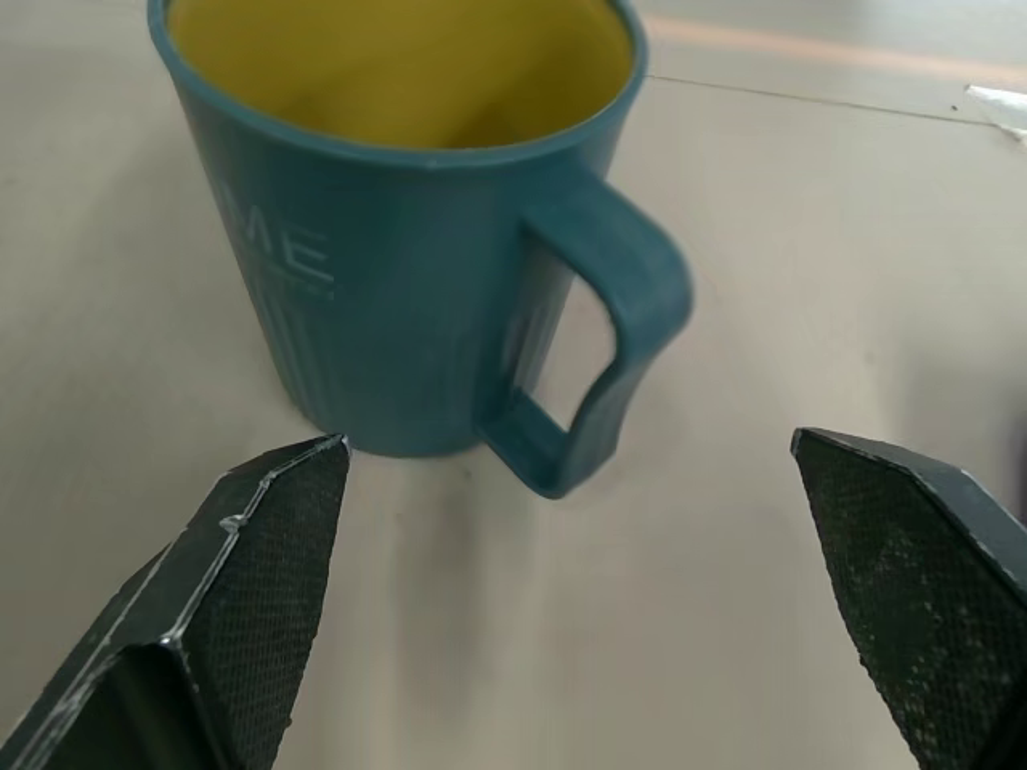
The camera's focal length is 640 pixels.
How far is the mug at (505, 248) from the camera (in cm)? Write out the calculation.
Actual size ≈ 7.6 cm
Edges: (233, 248), (676, 248)
Size in the image = 676 - 233 = 443 px
Distance = focal length · actual size / size in the image = 640 · 7.6 / 443 = 11.0 cm
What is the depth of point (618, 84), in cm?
11.2
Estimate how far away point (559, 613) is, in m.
0.138
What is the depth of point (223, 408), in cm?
15.3
